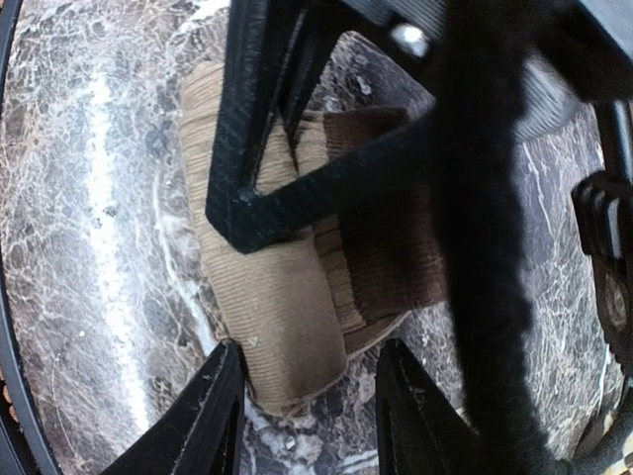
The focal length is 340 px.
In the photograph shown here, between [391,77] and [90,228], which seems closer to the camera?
[90,228]

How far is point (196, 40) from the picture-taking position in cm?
11.9

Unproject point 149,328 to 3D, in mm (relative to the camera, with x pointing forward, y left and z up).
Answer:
(101, 52, -30)

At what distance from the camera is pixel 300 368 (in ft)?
0.306

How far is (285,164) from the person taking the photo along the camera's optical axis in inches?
3.43

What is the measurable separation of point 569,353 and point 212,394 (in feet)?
0.683

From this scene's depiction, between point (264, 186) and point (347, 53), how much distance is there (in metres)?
0.093

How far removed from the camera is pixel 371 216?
109 millimetres

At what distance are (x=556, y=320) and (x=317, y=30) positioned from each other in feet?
0.635

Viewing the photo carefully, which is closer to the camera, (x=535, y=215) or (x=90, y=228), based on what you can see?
(x=90, y=228)

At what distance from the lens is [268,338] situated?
0.299 ft

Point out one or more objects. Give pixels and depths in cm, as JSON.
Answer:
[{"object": "bundled sock", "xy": [267, 287], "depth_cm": 9.0}]

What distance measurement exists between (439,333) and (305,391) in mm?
67

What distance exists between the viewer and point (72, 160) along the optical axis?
0.099 meters

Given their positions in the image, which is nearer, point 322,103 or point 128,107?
point 128,107

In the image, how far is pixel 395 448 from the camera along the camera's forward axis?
0.073 metres

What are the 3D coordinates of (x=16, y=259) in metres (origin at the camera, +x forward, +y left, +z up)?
(0.089, 0.103, -0.008)

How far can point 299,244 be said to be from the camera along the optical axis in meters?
0.092
